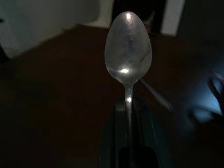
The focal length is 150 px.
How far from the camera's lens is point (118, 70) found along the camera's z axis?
0.119 meters

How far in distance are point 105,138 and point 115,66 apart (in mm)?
63

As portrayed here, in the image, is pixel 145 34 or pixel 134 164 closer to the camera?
pixel 134 164

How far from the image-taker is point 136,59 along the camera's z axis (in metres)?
0.115

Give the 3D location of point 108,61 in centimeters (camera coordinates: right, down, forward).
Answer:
(-0.3, -2.0, 12.5)

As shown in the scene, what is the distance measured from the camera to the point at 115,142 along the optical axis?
0.069m

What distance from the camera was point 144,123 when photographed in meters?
0.077

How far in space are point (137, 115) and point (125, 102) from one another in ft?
0.073

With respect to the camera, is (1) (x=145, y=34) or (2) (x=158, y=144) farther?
(1) (x=145, y=34)

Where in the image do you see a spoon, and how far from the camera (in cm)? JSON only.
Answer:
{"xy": [128, 49], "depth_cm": 11.4}

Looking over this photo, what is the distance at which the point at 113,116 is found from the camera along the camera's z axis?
88 mm

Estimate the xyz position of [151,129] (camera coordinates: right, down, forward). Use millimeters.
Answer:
(20, 23, 73)

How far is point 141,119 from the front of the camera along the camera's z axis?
3.11 inches

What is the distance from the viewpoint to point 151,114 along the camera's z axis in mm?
87

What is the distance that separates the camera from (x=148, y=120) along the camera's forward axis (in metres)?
0.078

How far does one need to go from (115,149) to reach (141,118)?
23mm

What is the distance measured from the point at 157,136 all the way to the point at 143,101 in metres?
0.030

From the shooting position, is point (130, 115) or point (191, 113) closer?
point (130, 115)
